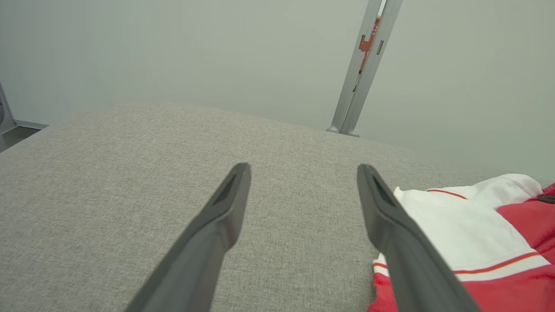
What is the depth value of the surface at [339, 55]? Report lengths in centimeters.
Approx. 65.9 cm.

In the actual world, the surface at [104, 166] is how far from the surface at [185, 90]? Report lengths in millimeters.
Approx. 511 mm.

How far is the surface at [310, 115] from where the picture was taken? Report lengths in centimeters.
Approx. 75.4 cm.

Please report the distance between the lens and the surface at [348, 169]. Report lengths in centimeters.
Approx. 33.3 cm.

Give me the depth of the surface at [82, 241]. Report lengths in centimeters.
Approx. 20.1 cm.

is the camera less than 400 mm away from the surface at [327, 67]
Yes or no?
No.

